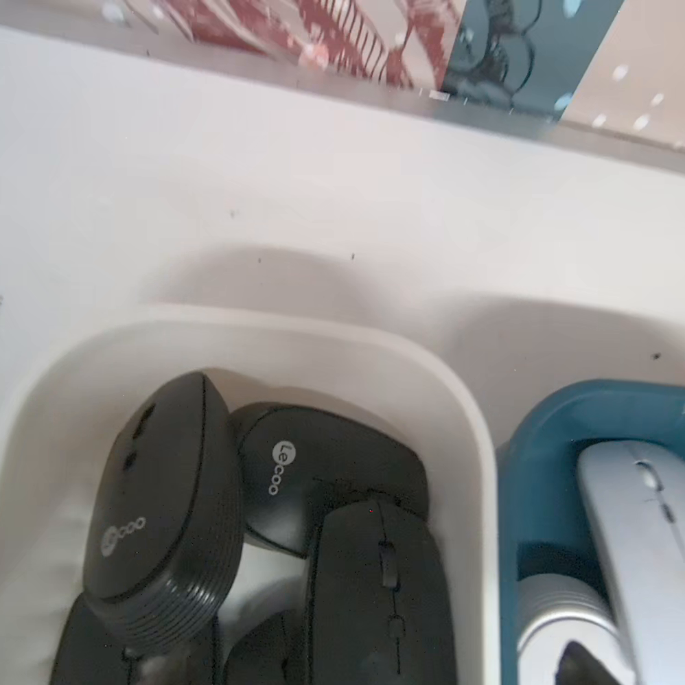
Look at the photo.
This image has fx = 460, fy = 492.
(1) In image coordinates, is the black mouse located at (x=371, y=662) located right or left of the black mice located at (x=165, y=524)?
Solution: right
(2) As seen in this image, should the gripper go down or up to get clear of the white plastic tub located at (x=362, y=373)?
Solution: down
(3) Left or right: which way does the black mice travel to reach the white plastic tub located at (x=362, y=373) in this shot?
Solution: right
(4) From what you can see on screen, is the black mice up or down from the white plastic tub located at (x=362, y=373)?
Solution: down
